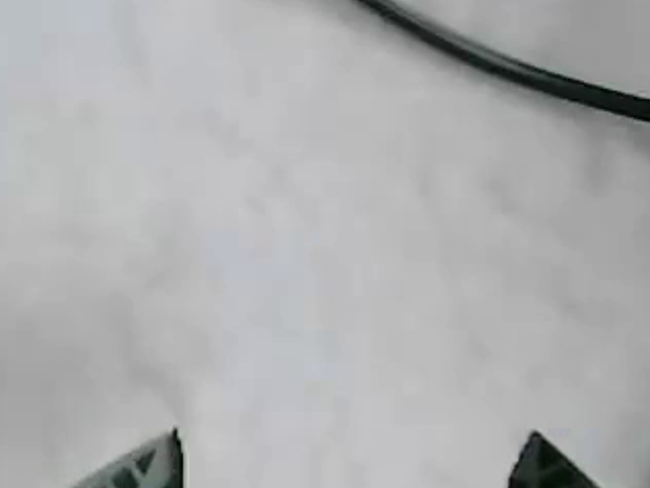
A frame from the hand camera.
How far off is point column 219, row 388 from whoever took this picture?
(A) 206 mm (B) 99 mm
A
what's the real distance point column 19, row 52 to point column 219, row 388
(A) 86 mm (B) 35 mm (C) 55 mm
A
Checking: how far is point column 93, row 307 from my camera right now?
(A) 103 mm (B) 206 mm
B
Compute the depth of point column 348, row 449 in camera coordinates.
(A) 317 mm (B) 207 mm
B
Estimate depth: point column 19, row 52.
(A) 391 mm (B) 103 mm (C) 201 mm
C
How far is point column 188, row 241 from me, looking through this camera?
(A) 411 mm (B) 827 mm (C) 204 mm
C
